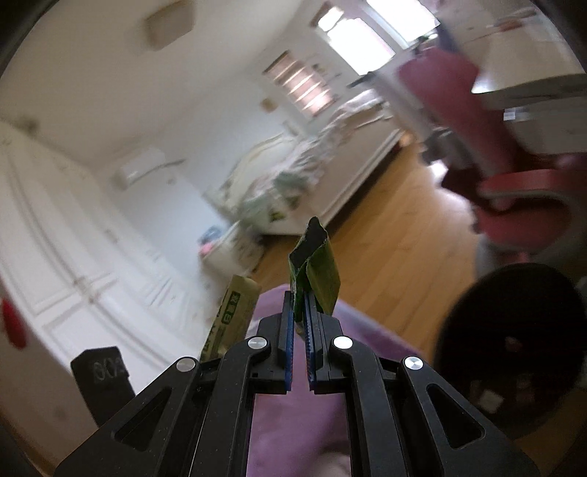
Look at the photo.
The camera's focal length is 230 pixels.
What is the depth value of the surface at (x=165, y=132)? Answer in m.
3.17 m
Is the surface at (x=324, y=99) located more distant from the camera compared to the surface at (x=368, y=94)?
yes
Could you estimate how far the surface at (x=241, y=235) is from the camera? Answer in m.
3.14 m
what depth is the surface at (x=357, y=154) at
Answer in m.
2.00 m
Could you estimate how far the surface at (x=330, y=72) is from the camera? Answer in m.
3.24 m
